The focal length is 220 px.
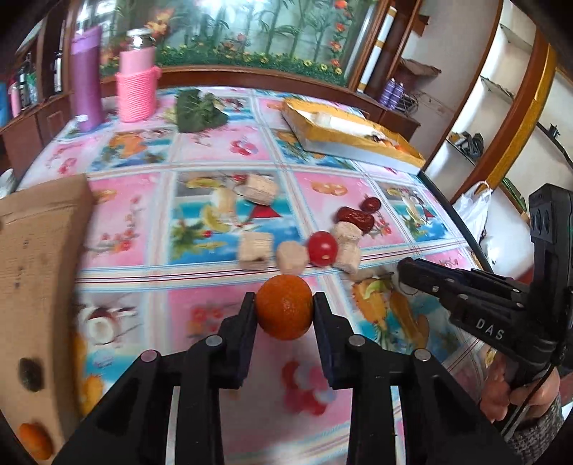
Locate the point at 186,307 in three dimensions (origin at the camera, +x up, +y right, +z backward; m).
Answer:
(-0.048, -0.071, -0.143)

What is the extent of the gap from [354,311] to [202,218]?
0.161 meters

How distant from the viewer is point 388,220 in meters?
0.273

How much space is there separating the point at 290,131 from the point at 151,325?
37.4cm

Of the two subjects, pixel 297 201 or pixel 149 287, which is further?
pixel 297 201

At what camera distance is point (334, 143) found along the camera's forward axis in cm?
32.1

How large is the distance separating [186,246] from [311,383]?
146 millimetres

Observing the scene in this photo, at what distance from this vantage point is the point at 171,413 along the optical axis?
0.301 ft

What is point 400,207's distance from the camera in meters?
0.304

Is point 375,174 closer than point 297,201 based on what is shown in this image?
No

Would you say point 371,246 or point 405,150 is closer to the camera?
point 371,246

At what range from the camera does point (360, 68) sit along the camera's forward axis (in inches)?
40.96

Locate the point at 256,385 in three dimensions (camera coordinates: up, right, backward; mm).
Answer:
(-95, -19, -121)

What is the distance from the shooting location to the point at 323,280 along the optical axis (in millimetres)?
188

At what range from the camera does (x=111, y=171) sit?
0.673 ft

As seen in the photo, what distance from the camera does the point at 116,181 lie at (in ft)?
0.647

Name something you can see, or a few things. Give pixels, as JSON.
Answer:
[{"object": "cardboard box", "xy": [36, 268]}]

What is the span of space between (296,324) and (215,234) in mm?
122
